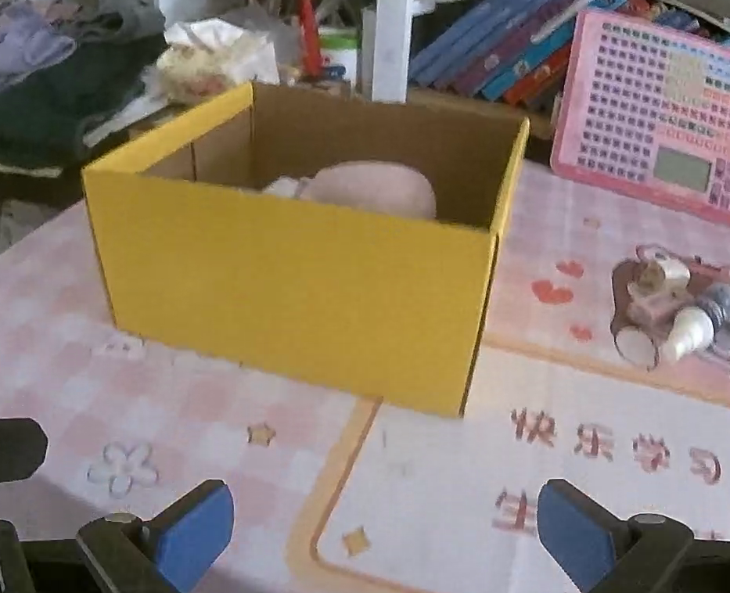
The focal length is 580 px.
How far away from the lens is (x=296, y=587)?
237mm

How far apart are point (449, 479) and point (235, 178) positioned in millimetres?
328

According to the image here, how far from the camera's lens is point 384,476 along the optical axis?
293 mm

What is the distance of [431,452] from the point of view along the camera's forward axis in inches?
12.10

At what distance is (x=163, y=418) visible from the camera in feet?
1.04

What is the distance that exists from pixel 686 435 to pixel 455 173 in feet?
0.88

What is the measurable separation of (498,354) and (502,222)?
126 millimetres

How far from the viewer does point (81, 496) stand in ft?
0.87

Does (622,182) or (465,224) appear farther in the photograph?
(622,182)

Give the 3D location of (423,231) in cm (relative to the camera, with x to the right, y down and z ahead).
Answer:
(2.7, -3.0, 26.9)

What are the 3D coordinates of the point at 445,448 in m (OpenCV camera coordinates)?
(0.044, 0.083, 0.311)

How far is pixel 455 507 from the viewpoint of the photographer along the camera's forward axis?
27.8 cm

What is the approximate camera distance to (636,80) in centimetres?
60.9

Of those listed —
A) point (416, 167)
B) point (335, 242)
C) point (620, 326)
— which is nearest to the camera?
point (335, 242)

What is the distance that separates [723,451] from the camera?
31.1cm

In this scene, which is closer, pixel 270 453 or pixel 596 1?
pixel 270 453

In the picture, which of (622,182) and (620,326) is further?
(622,182)

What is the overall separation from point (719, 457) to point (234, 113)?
0.44 meters

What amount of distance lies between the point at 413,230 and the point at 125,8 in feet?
2.09

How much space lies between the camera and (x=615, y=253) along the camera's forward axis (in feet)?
1.68

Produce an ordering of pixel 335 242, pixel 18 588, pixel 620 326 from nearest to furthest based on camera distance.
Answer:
pixel 18 588 → pixel 335 242 → pixel 620 326

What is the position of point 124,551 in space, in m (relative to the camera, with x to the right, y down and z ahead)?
(-0.036, 0.037, 0.076)

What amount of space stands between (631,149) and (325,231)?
0.49 meters
